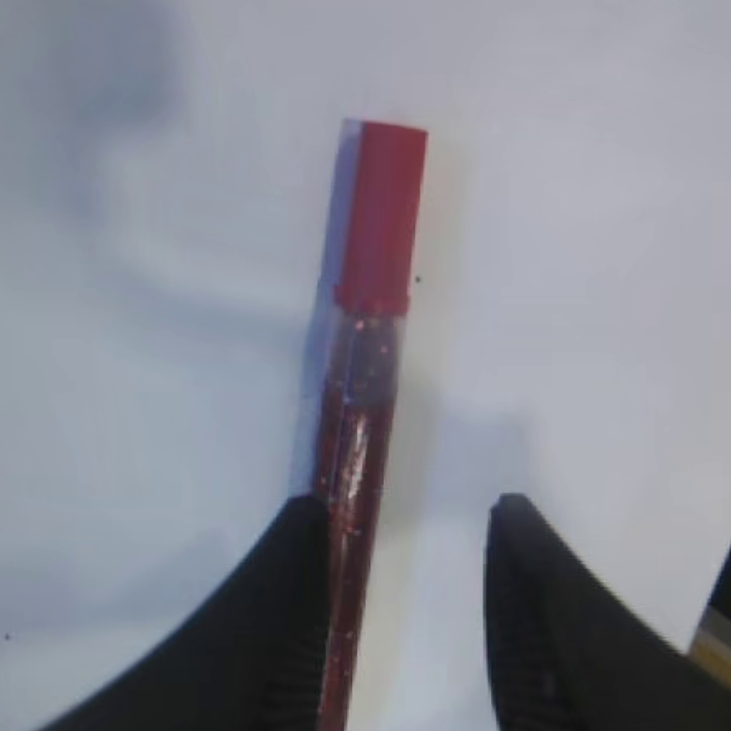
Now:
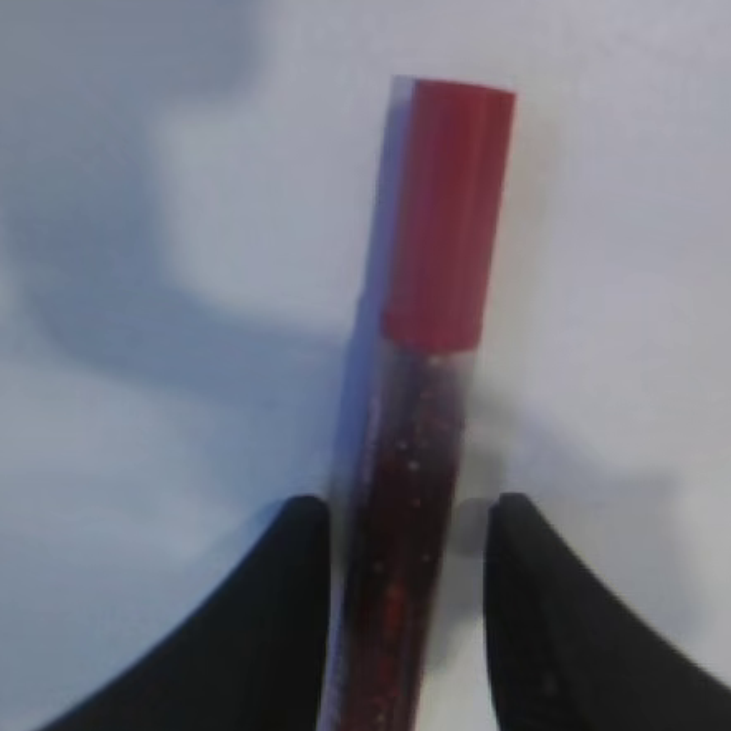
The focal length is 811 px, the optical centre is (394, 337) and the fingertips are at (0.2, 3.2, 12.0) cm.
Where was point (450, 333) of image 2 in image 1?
[387, 301]
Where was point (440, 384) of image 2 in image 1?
[380, 343]
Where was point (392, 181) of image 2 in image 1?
[342, 194]
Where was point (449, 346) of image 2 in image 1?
[385, 311]
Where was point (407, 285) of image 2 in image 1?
[354, 267]
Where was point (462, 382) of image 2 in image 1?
[393, 346]
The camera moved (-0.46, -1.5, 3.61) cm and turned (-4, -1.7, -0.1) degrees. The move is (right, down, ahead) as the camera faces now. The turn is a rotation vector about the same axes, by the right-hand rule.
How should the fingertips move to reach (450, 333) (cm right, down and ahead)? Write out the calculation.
Match in image 1: (387, 301)
Lens distortion: small
With the camera's turn undone = (387, 301) rotated by (4, 1.7, 0.1) degrees = (411, 244)
Parallax in y = 244 − 333 = -89 px
Pixels from centre = 244 − 337 = -93 px
Depth = (focal length × move down − pixels from centre × move ahead) ÷ parallax = (811 × (-1.5) − (-93) × 3.61) ÷ (-89) = (-1216.5 − (-335.73)) ÷ (-89) = -880.77 ÷ (-89) = 9.9 cm
Right of the camera = (x − centre x) × depth ÷ focal length = (450 − 394) × 9.9 ÷ 811 = 0.7 cm
Down from the camera = (y − centre y) × depth ÷ focal length = (333 − 337) × 9.9 ÷ 811 = 0.0 cm
Offset = (right, down, depth) − fingertips = (0.7, 0.0, 9.9) − (0.2, 3.2, 12.0) = (0.5, -3.2, -2.1) cm
Would the fingertips close on that exact spot? no
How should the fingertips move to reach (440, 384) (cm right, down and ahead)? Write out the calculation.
Match in image 1: (380, 343)
Lens distortion: small
With the camera's turn undone = (380, 343) rotated by (4, 1.7, 0.1) degrees = (404, 286)
Parallax in y = 286 − 384 = -98 px
Pixels from centre = 286 − 337 = -51 px
Depth = (focal length × move down − pixels from centre × move ahead) ÷ parallax = (811 × (-1.5) − (-51) × 3.61) ÷ (-98) = (-1216.5 − (-184.11)) ÷ (-98) = -1032.39 ÷ (-98) = 10.5 cm
Right of the camera = (x − centre x) × depth ÷ focal length = (440 − 394) × 10.5 ÷ 811 = 0.6 cm
Down from the camera = (y − centre y) × depth ÷ focal length = (384 − 337) × 10.5 ÷ 811 = 0.6 cm
Offset = (right, down, depth) − fingertips = (0.6, 0.6, 10.5) − (0.2, 3.2, 12.0) = (0.4, -2.6, -1.5) cm
Would the fingertips close on that exact spot? no
